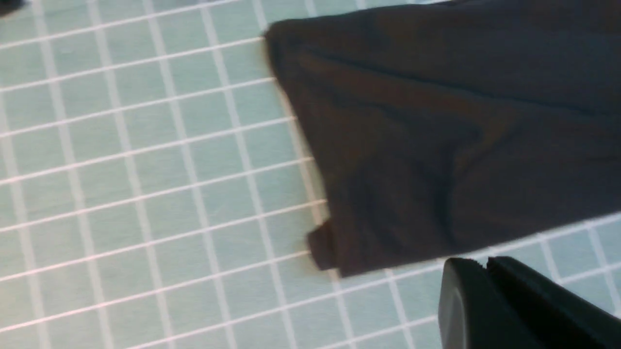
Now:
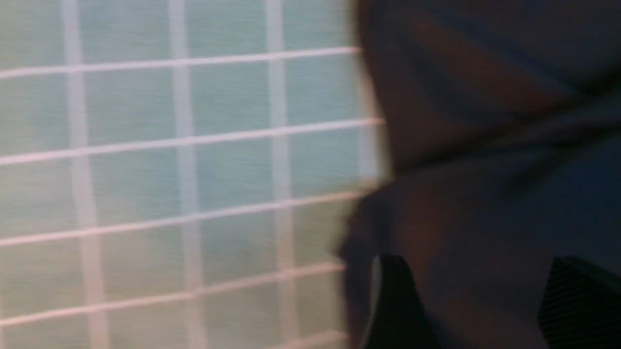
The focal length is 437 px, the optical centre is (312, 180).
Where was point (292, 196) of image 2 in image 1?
[250, 166]
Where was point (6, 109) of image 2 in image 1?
[89, 137]
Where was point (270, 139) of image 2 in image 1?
[234, 135]
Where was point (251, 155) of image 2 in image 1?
[223, 145]
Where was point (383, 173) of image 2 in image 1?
[303, 146]
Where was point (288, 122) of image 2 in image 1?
[241, 123]
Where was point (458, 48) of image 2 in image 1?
[331, 67]
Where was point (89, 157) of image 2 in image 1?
[134, 157]
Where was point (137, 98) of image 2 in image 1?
[157, 122]
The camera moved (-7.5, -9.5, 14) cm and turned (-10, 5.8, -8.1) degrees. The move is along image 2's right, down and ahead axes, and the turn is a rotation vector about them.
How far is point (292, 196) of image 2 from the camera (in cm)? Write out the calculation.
Match in image 1: (250, 166)
Lens distortion: small
With the camera's turn undone = (250, 166) rotated by (10, -5.8, 8.1) degrees = (210, 75)
Disparity in y = 75 - 196 = -121 px
Pixels from centre = 75 - 180 = -105 px
Depth = (focal length · move down - pixels from centre · move ahead) / disparity = (437 · (-9.5) - (-105) · 14) / (-121) = (-4151.5 - (-1470)) / (-121) = -2681.5 / (-121) = 22.2 cm
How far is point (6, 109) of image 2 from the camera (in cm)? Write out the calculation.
Match in image 1: (89, 137)
Lens distortion: small
With the camera's turn undone = (89, 137) rotated by (10, -5.8, 8.1) degrees = (34, 15)
Disparity in y = 15 - 109 = -94 px
Pixels from centre = 15 - 180 = -165 px
Depth = (focal length · move down - pixels from centre · move ahead) / disparity = (437 · (-9.5) - (-165) · 14) / (-94) = (-4151.5 - (-2310)) / (-94) = -1841.5 / (-94) = 19.6 cm
